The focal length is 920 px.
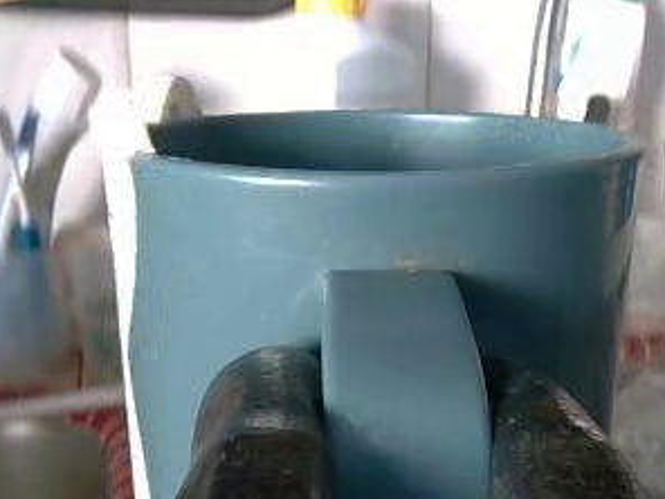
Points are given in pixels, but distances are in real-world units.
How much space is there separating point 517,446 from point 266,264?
44 mm

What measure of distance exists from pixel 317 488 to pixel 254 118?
12.4 centimetres

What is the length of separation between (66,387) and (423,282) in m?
0.45

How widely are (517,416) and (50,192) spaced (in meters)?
0.47

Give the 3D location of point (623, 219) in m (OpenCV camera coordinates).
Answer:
(0.040, -0.004, 0.126)

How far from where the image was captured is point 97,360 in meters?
0.49

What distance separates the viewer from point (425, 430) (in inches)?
3.07

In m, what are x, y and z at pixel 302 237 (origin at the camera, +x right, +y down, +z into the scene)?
(-0.004, -0.001, 0.106)

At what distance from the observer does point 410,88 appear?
527 mm

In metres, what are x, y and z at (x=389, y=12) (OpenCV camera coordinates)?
(0.036, -0.150, 0.590)

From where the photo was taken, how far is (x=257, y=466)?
0.07 meters

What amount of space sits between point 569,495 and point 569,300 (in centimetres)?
5.3

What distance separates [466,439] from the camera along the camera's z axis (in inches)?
3.05

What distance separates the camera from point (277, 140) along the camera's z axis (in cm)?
18.6

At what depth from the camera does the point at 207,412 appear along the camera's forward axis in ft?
0.29

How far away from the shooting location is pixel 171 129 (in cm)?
15.9

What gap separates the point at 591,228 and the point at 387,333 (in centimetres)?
4.2

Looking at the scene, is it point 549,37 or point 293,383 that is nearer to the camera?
point 293,383

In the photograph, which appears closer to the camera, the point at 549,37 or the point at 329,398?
the point at 329,398

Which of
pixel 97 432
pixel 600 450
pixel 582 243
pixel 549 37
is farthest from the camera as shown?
pixel 549 37

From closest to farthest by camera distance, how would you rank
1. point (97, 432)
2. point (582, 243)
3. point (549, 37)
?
point (582, 243) < point (97, 432) < point (549, 37)

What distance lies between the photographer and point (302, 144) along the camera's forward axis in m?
0.19
